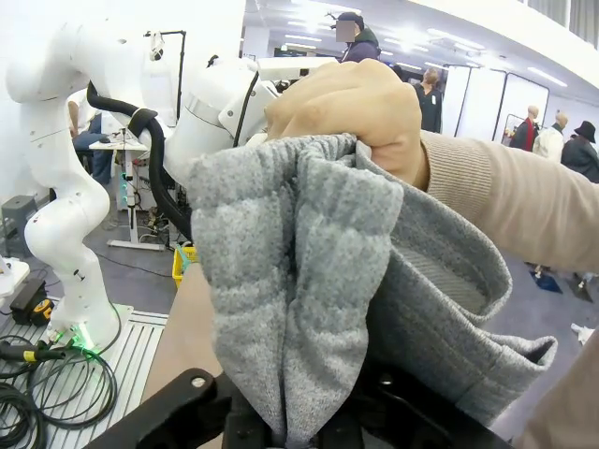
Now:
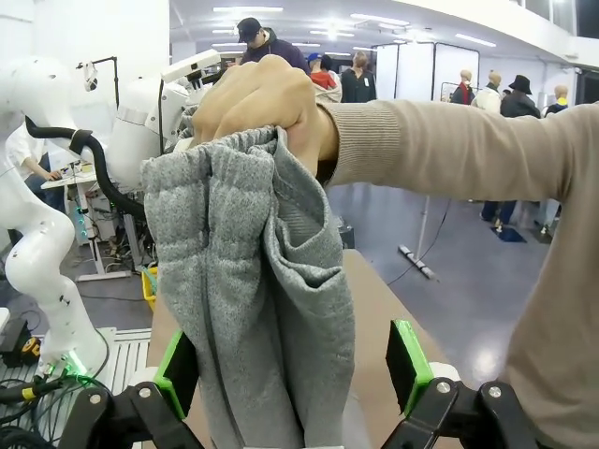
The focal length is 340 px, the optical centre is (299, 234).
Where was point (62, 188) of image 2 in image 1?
[111, 151]
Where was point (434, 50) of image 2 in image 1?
[505, 80]
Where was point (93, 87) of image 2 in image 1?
[157, 57]
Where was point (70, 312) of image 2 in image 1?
[84, 287]
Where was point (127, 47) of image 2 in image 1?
[199, 23]
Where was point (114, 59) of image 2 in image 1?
[183, 33]
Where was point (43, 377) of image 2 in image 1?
[48, 343]
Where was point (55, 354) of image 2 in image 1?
[65, 323]
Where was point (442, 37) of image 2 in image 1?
[515, 68]
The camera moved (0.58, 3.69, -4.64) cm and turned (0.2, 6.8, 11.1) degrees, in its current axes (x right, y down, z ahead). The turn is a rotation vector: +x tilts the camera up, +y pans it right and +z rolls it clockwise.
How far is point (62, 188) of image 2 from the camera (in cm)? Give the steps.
Match in image 1: (111, 151)
Lens distortion: too large to triangulate
Estimated depth: about 215.9 cm
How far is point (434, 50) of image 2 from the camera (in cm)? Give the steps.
Match in image 1: (505, 80)
Lens distortion: too large to triangulate
Estimated depth: about 437.7 cm
